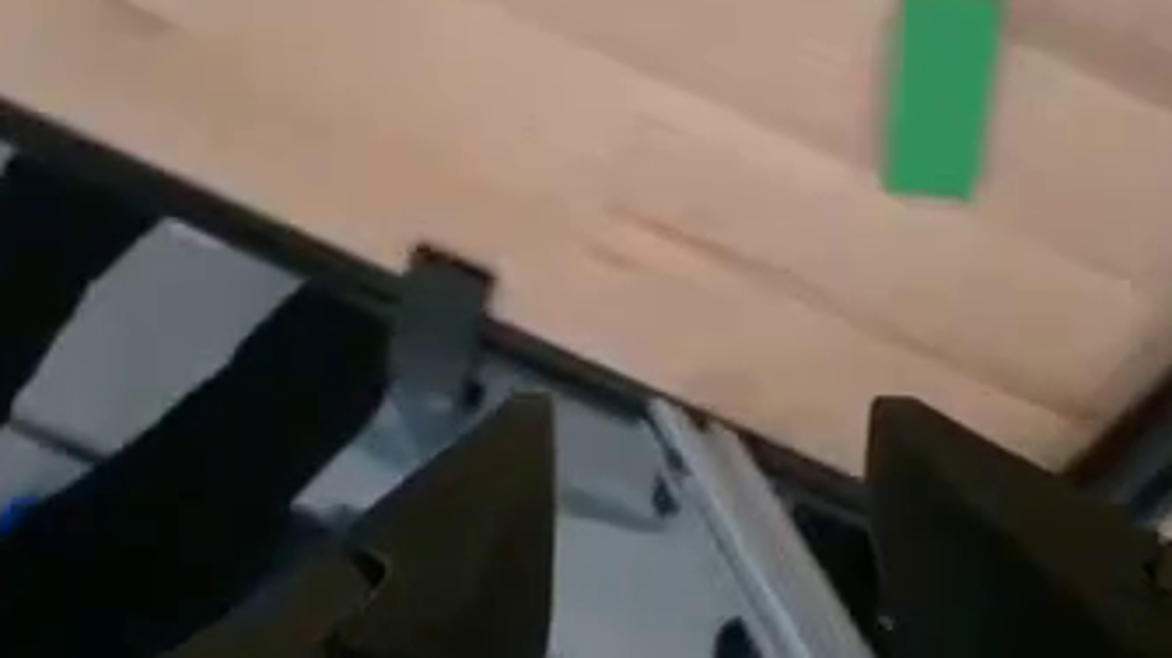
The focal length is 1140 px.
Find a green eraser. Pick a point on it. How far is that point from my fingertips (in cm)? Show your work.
Where the fingertips would meet: at (726, 437), depth ≈ 10.9 cm
Green eraser: at (949, 22), depth ≈ 23.1 cm
Ahead = object depth - fingertip depth = 23.1 - 10.9 = 12.2 cm
Right of the fingertips ≈ 5.7 cm
Down from the fingertips ≈ -6.3 cm
Distance = √(ahead² + right² + down²) = √(12.2² + 5.7² + (-6.3)²) = 14.9 cm
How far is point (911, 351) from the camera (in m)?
0.29
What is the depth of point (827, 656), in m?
0.31
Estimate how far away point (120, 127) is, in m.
0.32
